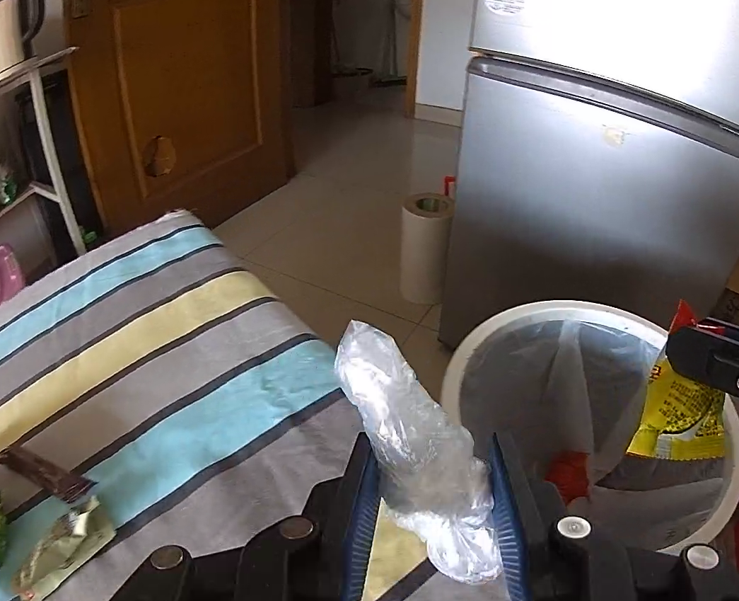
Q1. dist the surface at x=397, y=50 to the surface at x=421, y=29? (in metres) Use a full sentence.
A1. In the real scene, the surface at x=397, y=50 and the surface at x=421, y=29 are separated by 1.210 metres, point to point.

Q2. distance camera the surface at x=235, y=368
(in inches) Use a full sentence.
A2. The distance from the camera to the surface at x=235, y=368 is 10.0 inches.

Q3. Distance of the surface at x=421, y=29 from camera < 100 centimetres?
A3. No

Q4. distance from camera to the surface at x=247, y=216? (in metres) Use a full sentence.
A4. Looking through the camera, the surface at x=247, y=216 is about 1.478 metres away.

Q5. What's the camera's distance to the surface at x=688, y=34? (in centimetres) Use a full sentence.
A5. From the viewpoint of this photo, the surface at x=688, y=34 is 36.3 centimetres away.

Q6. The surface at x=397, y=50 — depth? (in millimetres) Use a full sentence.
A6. The surface at x=397, y=50 is at a depth of 3195 millimetres.

